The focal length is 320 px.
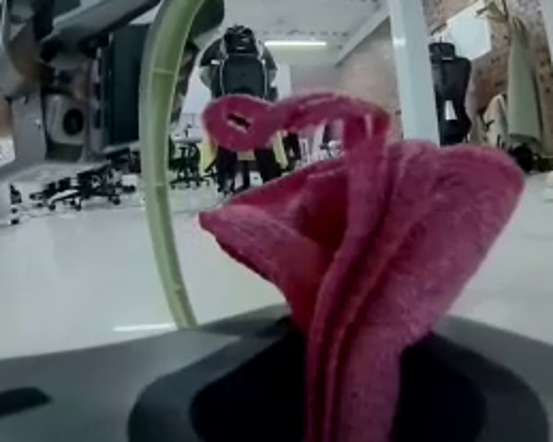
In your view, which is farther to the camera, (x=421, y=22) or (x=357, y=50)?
(x=357, y=50)

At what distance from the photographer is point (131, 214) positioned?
2.38m

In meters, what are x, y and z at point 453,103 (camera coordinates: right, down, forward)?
(1.373, -0.879, 2.133)

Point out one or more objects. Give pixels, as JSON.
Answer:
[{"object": "cloth", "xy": [366, 240]}, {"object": "brush handle", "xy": [156, 146]}]

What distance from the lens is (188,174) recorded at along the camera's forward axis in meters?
4.81

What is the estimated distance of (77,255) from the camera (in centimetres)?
122.2

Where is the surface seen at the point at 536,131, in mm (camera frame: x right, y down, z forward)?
(1803, -549, 1725)

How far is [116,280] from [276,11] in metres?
5.33

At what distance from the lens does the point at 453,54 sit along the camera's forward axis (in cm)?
204.1

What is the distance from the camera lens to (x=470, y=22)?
205.6 cm

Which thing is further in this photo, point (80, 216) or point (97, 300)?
point (80, 216)

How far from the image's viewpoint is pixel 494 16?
5.988 ft

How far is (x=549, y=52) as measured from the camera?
174.0cm

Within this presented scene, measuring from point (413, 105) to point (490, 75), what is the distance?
9.512 ft

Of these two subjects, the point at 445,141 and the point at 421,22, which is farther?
the point at 445,141

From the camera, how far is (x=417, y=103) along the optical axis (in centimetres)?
49.5

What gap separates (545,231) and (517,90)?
5.381 feet

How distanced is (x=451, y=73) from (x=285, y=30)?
13.964 ft
